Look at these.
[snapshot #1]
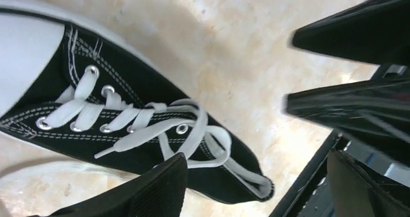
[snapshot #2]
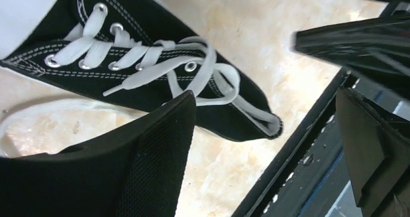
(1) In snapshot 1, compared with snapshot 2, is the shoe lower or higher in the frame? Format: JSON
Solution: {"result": "lower"}
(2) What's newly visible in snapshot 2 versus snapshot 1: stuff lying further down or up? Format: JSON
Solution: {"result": "down"}
